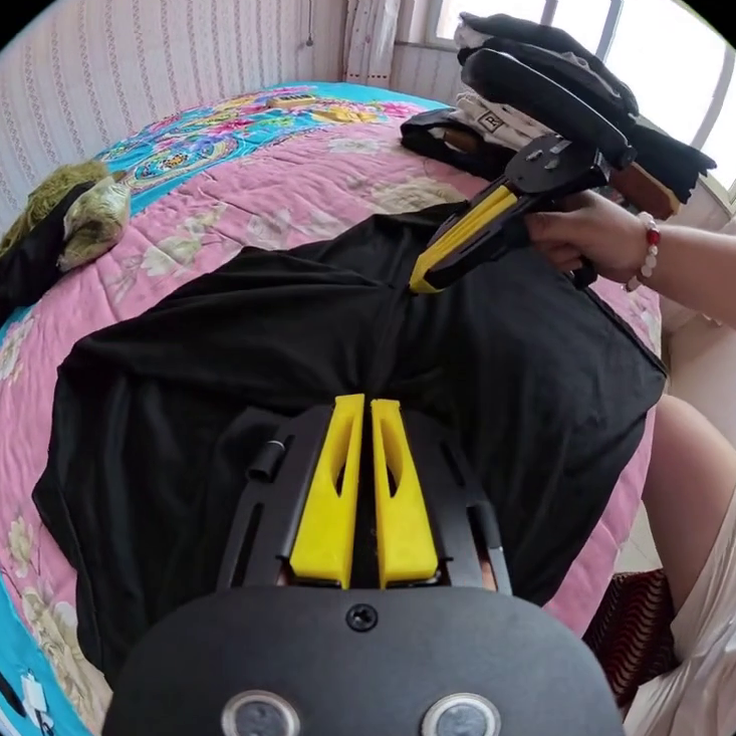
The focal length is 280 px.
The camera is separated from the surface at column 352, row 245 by 0.335 m.
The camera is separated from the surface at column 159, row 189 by 0.427 m.
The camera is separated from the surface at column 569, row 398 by 0.240 m.
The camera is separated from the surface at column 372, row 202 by 0.400 m.
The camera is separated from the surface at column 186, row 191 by 0.413 m.
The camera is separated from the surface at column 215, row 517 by 0.159 m.
